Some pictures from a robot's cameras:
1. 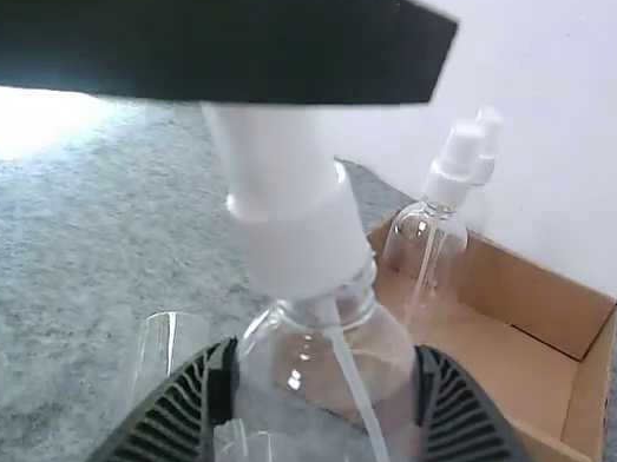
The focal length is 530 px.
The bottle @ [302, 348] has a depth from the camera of 11.1 centimetres.
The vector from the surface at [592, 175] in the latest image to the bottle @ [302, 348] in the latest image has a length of 39.9 centimetres.
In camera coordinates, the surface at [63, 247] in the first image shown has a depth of 35.7 centimetres.
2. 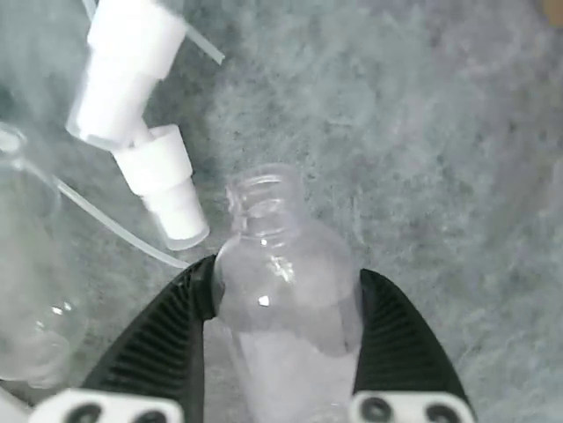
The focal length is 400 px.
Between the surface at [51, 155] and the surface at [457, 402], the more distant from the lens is the surface at [51, 155].
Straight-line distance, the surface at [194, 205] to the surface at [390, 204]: 7.7 centimetres.
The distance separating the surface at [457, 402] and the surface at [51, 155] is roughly 15.4 centimetres.
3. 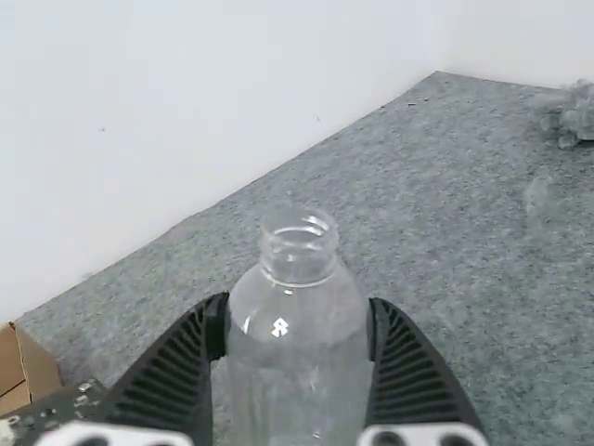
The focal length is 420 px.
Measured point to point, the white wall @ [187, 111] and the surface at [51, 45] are 13.4 centimetres apart.
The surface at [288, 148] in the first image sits 8.7 centimetres from the camera.
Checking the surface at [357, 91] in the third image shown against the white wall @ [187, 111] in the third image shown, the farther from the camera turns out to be the surface at [357, 91] in the third image shown.
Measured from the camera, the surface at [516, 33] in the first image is 43.8 centimetres away.
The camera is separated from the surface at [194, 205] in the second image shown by 14.9 centimetres.
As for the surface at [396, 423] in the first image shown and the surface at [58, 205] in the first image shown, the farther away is the surface at [58, 205] in the first image shown.
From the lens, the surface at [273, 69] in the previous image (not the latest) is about 13.8 centimetres away.
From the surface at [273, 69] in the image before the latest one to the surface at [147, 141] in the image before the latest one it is 5.0 centimetres.
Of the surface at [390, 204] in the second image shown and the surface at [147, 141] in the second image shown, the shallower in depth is the surface at [147, 141] in the second image shown.
